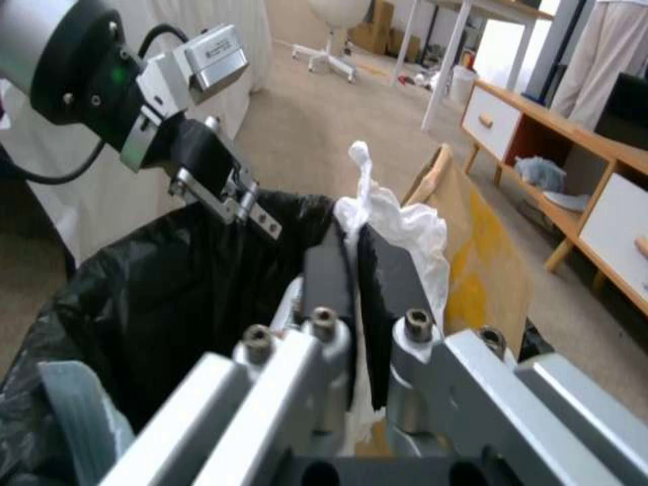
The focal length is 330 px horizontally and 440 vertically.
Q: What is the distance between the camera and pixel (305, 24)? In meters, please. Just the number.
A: 3.150
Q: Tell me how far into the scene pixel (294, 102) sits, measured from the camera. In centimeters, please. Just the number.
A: 198.6
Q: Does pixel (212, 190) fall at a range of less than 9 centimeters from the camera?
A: No.
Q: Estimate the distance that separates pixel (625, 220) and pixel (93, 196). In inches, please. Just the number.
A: 52.9
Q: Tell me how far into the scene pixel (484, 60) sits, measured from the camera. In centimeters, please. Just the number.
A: 387.0
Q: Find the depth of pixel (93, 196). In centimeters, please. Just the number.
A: 53.2
